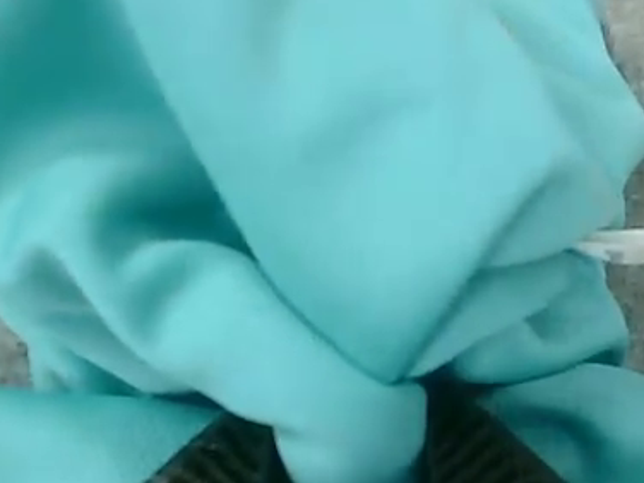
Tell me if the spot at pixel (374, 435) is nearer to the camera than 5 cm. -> no
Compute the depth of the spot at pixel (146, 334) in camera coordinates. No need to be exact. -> 11 cm
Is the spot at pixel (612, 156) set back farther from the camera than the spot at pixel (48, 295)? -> yes
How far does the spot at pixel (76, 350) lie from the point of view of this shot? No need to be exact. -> 13 cm
